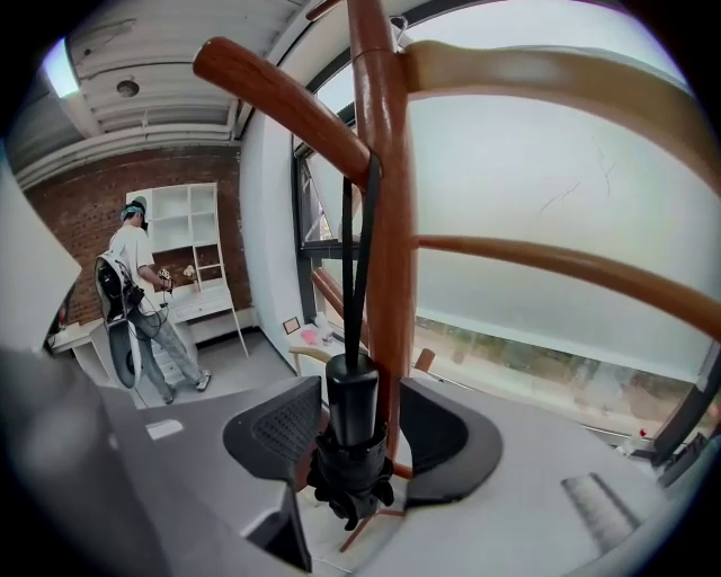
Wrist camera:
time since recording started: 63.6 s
- Is the coat stand at column 381, row 225 farther from the camera than the point at column 222, row 256, or is it the other way around?
- The point at column 222, row 256.
- For the log: distance between the black umbrella at column 352, row 406 and the coat stand at column 381, row 225? A rough figure will do.
- 108mm.
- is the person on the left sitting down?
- no, they're standing
- How far would I have to move to get from the point at column 222, row 256 to the point at column 446, row 361 in a straight line? A rough figure will do.
- 2504mm.
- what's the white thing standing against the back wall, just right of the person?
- a desk with shelves
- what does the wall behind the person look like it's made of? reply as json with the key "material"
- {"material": "brick"}
- What's the depth to the black umbrella at column 352, row 406? A rough figure will do.
- 96mm.
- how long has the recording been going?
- 63.6 s
